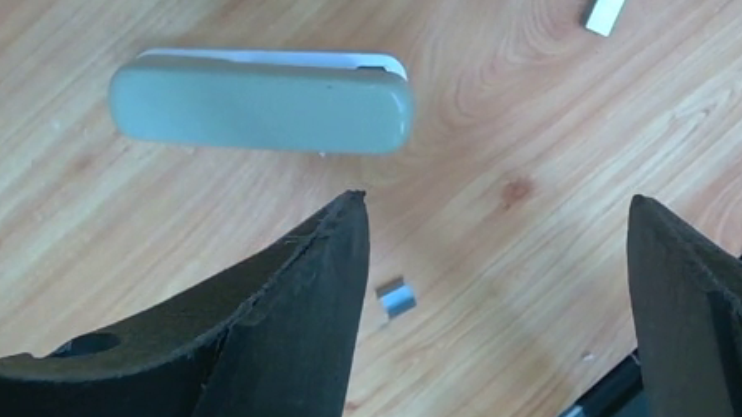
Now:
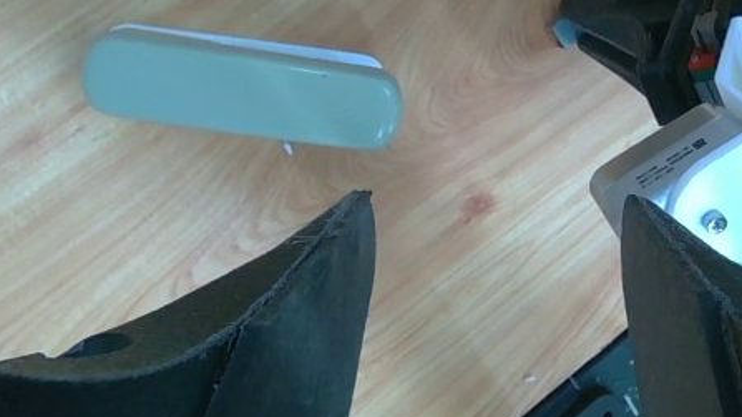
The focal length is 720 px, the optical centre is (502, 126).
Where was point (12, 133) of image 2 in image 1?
[67, 158]
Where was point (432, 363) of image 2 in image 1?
[486, 345]
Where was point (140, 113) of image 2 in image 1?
[164, 136]
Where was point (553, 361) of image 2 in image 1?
[612, 339]
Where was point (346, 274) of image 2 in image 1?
on the gripper
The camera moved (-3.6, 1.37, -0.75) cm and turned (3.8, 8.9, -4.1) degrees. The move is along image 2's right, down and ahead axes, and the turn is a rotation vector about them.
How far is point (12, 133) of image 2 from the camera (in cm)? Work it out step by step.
Match in image 1: (67, 158)
Lens distortion: small
Corrected for the turn = (67, 158) rotated by (-3.8, -8.9, 4.1) degrees = (-108, 173)
Disparity in x = -108 − 12 = -120 px
Pixels from centre = -108 − 502 = -610 px
Depth = (focal length × move right − pixels from centre × move ahead) / disparity = (720 × (-3.6) − (-610) × (-0.75)) / (-120) = (-2592 − 457.5) / (-120) = -3049.5 / (-120) = 25.4 cm
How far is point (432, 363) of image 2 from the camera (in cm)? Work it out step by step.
Match in image 1: (486, 345)
Lens distortion: small
Corrected for the turn = (486, 345) rotated by (-3.8, -8.9, 4.1) degrees = (353, 397)
Disparity in x = 353 − 432 = -79 px
Pixels from centre = 353 − 502 = -149 px
Depth = (focal length × move right − pixels from centre × move ahead) / disparity = (720 × (-3.6) − (-149) × (-0.75)) / (-79) = (-2592 − 111.75) / (-79) = -2703.75 / (-79) = 34.2 cm
